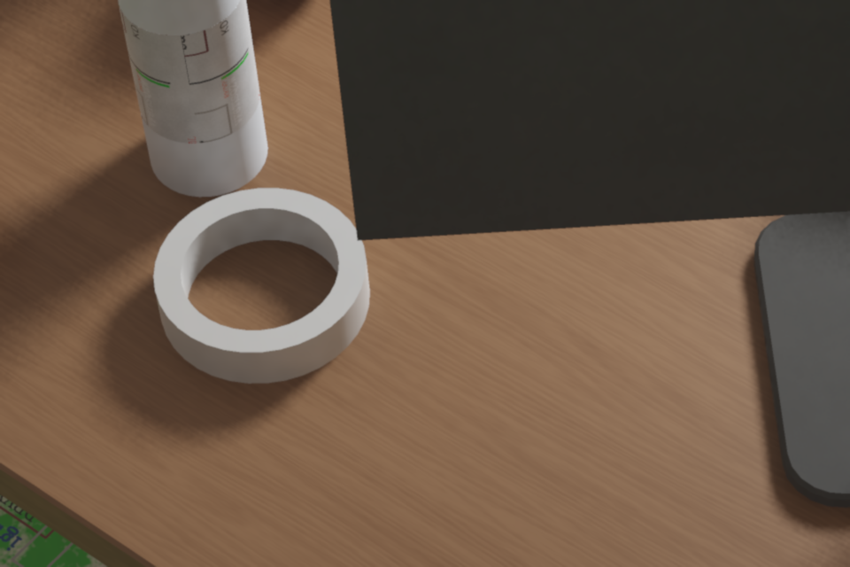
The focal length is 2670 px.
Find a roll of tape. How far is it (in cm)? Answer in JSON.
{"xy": [278, 344], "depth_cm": 124.8}
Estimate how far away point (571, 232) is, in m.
1.31
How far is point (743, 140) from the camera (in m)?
1.13
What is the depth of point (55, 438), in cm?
125.0
